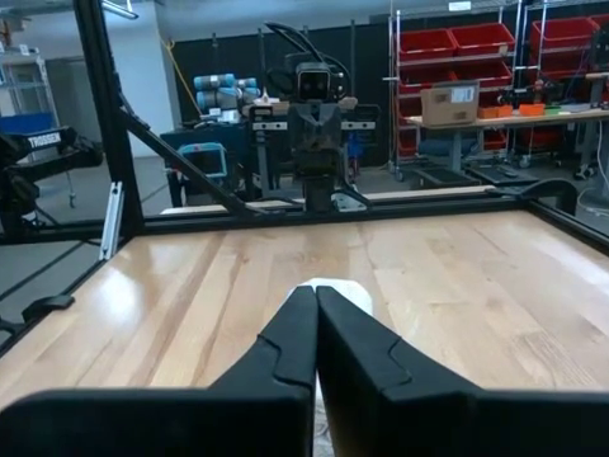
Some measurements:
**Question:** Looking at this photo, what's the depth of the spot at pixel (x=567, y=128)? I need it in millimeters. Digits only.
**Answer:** 4099

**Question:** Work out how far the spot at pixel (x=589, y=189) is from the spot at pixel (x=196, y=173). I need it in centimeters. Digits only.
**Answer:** 403.3

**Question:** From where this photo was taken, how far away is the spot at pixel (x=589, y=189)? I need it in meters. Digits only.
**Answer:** 3.751

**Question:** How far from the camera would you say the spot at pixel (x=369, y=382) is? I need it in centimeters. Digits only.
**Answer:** 6.2

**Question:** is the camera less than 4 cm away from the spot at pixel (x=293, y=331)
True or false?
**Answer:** false

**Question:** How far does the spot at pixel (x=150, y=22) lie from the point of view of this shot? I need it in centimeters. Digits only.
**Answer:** 450.1

